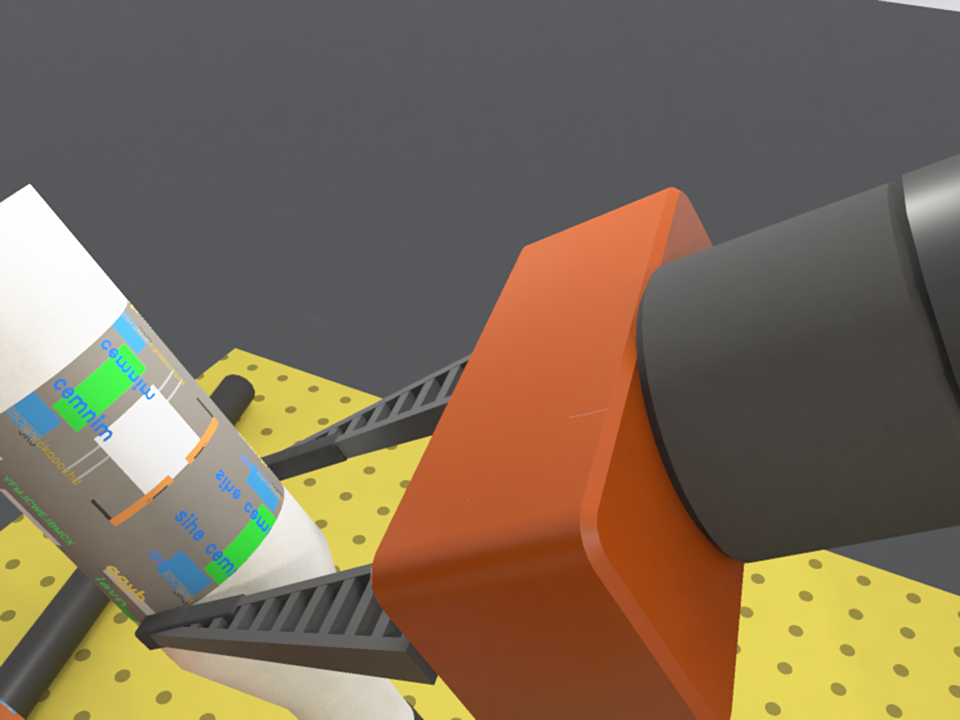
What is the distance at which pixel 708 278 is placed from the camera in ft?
0.618

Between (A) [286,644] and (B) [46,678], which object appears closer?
(A) [286,644]

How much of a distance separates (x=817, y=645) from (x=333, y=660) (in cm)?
37.3

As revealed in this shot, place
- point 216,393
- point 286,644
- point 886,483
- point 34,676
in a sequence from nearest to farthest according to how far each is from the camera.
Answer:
1. point 886,483
2. point 286,644
3. point 34,676
4. point 216,393

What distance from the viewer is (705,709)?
172 mm

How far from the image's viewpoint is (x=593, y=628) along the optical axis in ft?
0.542

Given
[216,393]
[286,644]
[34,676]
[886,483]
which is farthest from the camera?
[216,393]

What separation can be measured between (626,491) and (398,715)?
19.4 cm

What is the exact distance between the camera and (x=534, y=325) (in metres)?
0.225

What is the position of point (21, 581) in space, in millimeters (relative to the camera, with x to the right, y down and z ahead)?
(-256, 124, 533)

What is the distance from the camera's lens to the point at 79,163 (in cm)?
247.7

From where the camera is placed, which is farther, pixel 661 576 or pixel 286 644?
pixel 286 644

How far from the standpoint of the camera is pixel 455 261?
210.1 cm

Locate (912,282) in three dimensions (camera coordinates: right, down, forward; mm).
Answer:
(74, -13, 162)

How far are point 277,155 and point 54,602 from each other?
218.9cm

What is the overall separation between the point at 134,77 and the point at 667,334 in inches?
124.82

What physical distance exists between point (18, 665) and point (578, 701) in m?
0.374

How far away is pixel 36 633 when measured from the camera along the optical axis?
470 mm

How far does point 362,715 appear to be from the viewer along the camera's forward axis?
0.316 m

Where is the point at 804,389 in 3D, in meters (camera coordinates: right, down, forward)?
(0.058, 0.005, 0.169)

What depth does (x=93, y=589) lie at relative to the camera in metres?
0.497

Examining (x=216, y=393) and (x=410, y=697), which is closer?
(x=410, y=697)
